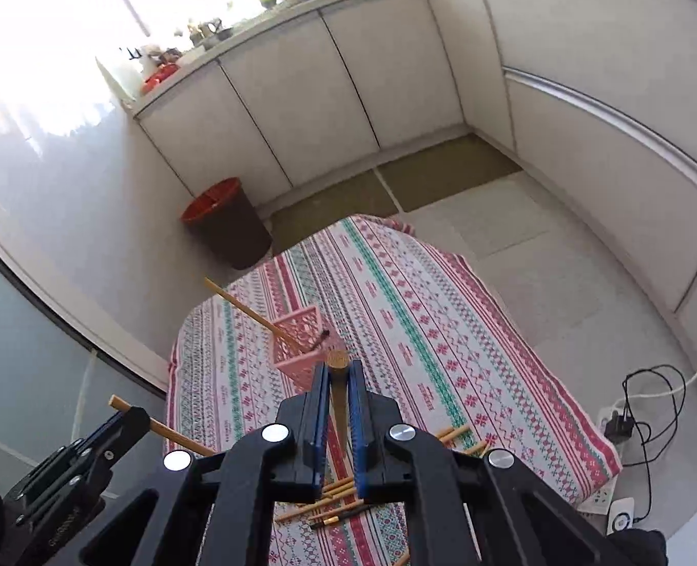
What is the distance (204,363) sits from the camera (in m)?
0.572

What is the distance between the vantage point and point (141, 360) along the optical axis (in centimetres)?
54.2

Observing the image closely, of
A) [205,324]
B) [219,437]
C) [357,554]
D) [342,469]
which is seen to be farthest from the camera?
[205,324]

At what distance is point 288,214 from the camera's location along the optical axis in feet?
4.395

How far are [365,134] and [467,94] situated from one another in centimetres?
45.3

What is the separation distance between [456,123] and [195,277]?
1236 mm

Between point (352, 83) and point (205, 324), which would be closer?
point (205, 324)

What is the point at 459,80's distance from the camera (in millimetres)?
1017

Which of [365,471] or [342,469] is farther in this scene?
[342,469]

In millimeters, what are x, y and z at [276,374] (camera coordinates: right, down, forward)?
(-117, 148, 491)

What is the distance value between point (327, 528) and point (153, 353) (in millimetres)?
517

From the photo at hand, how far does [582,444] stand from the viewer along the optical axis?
258mm

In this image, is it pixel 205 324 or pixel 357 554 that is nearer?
pixel 357 554

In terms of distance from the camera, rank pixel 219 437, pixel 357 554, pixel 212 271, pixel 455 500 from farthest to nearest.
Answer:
pixel 212 271 → pixel 219 437 → pixel 357 554 → pixel 455 500

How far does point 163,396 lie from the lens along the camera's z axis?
0.569 meters

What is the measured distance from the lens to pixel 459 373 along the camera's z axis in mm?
381

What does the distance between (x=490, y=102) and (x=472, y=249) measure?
1.820 ft

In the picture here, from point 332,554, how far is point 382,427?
1.143 ft

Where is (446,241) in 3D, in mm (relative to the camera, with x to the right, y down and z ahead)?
(290, -124, 903)

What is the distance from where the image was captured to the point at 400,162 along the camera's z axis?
1.284 m

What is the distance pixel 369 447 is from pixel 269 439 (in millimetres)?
25

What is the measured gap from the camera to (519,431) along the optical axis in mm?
300

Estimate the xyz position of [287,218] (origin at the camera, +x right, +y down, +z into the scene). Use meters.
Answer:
(-0.260, -0.277, 1.323)
